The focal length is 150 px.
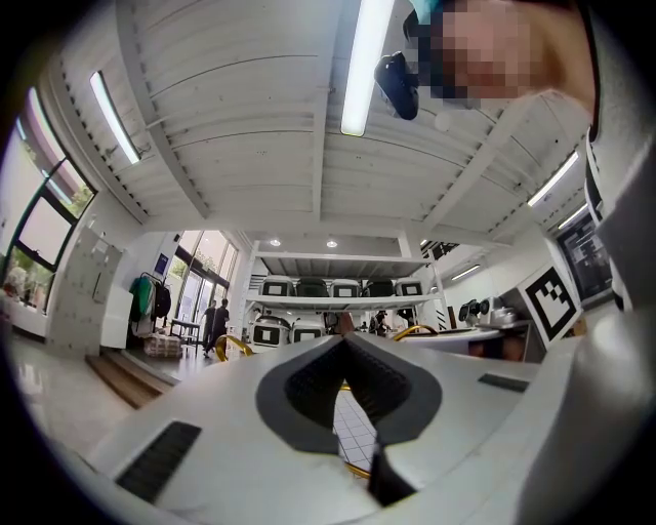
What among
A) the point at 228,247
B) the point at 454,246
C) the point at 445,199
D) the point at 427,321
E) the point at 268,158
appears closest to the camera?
the point at 268,158

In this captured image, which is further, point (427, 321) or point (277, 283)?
point (427, 321)

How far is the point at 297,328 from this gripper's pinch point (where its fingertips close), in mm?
1287

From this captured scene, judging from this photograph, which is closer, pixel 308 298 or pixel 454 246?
pixel 308 298

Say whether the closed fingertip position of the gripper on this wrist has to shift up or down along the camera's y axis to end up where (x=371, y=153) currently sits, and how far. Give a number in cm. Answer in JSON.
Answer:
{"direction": "up", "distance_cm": 122.2}

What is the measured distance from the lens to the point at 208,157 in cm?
128.2

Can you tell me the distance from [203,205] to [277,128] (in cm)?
169.2

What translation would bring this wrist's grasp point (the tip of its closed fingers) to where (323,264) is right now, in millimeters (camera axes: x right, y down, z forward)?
(-155, -23, 1531)

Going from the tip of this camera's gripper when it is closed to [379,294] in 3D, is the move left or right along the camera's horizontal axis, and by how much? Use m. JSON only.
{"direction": "right", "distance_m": 0.409}

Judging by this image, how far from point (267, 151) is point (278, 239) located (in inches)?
176.60

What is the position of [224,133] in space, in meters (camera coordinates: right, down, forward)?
(-1.140, -1.297, 1.096)

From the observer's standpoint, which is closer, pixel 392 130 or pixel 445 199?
pixel 392 130

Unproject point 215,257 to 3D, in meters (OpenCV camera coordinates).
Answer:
(-4.080, -0.112, 4.422)

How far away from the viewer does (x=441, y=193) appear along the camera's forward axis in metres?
1.91

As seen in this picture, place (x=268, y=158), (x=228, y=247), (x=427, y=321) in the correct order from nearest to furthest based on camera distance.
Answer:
(x=268, y=158) → (x=427, y=321) → (x=228, y=247)

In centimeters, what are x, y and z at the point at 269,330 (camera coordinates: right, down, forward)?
(-56.4, 57.7, 115.8)

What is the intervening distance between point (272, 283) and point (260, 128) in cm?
151.9

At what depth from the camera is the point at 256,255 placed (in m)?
1.35

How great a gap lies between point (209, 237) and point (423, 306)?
5813 mm

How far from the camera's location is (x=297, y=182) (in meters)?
1.78

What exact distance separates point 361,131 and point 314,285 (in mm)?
1386

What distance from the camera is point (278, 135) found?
123.1 centimetres

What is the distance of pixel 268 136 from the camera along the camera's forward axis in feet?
4.02

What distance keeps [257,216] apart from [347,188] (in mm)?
1407

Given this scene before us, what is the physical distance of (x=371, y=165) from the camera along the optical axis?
1.60 meters

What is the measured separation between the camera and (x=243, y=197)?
1912mm

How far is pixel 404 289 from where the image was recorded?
1517 mm
